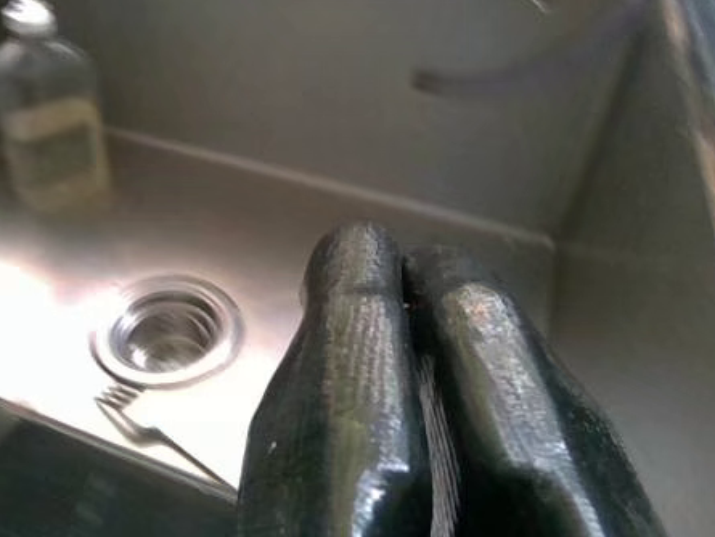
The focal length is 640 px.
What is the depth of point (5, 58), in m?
0.488
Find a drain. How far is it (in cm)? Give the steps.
Pixel: (175, 328)
Edges: (92, 337), (240, 325)
Size in pixels = √((240 − 92)² + (337 − 325)²) = 148 px
Real size ≈ 10.6 cm
Distance = focal length × real size / size in pixels = 640 × 10.6 / 148 = 45.8 cm
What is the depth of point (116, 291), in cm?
49.9
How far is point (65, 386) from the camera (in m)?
0.429
